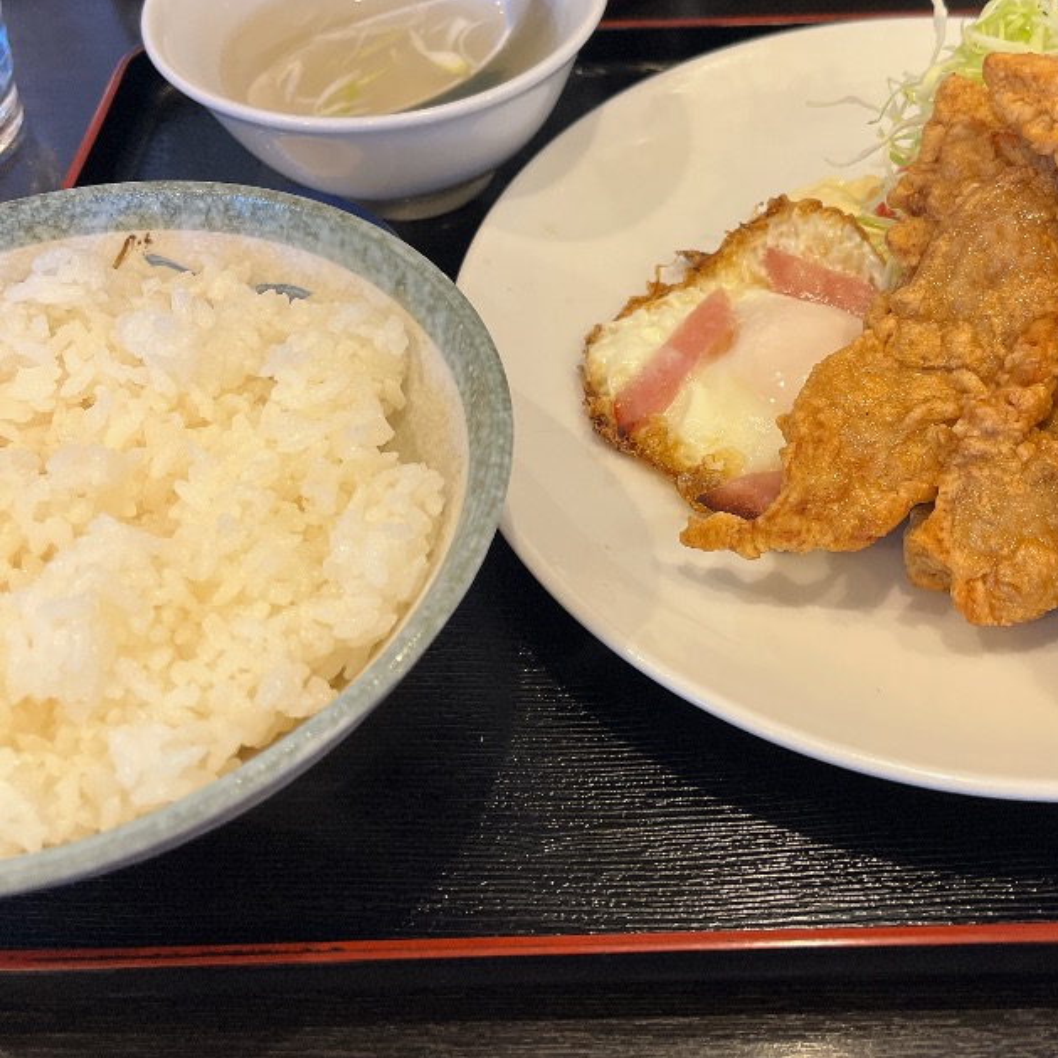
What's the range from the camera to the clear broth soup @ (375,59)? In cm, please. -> Roughly 45.2 centimetres.
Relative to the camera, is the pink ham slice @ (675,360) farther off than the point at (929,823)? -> Yep
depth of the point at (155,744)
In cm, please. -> About 30.8 centimetres.
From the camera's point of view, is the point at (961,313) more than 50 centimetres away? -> Nope
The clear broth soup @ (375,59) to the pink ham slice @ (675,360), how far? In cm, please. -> About 11.6 centimetres apart.
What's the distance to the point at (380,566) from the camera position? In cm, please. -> It's 32.4 centimetres away.
